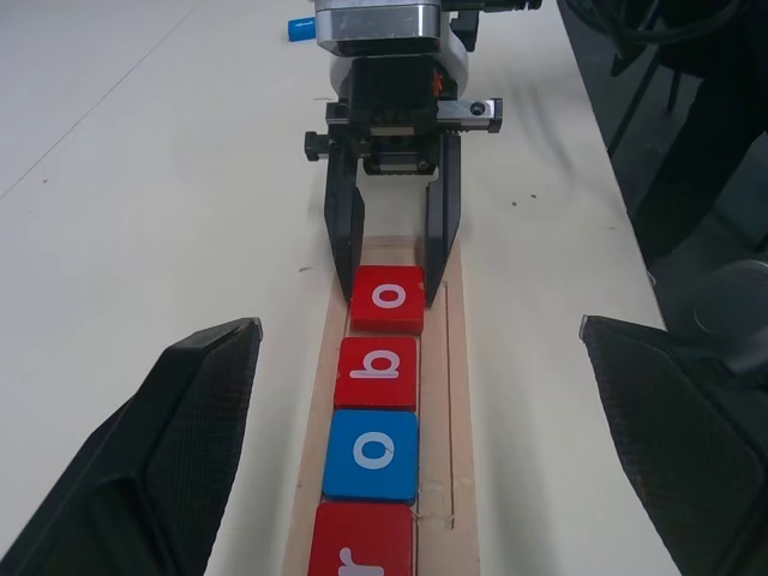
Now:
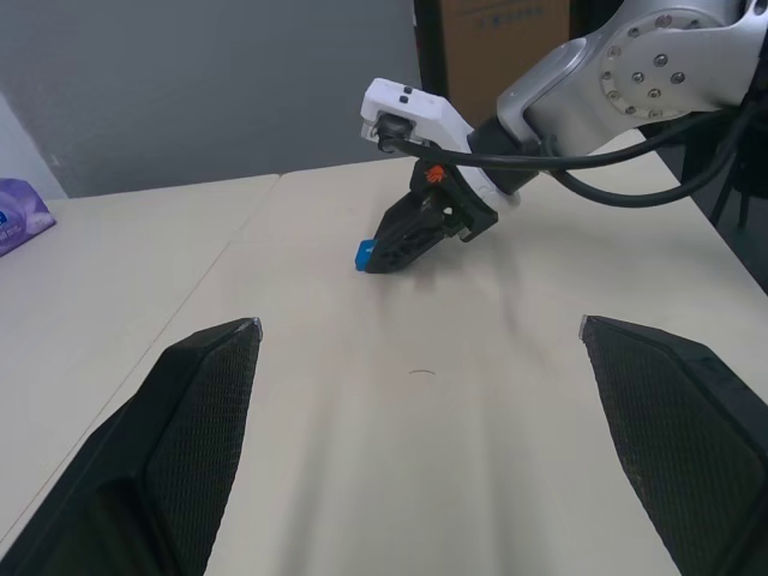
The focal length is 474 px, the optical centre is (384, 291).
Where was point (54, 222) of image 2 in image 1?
out of view
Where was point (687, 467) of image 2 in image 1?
on the gripper
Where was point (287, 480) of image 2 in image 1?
[223, 154]
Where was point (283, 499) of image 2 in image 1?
[220, 163]
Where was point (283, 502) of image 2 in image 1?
[220, 164]
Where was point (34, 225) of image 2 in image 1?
out of view
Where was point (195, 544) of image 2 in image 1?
on the gripper
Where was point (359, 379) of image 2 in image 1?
[285, 101]
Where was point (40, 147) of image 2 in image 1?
out of view
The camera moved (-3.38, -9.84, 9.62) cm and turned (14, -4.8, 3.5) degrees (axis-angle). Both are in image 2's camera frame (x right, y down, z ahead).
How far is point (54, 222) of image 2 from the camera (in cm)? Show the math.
Match in image 1: out of view, so can't triangulate
Depth ≈ 63.3 cm
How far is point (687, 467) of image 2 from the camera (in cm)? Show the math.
Match in image 1: it moves with the camera, so can't triangulate
Depth ≈ 7.0 cm
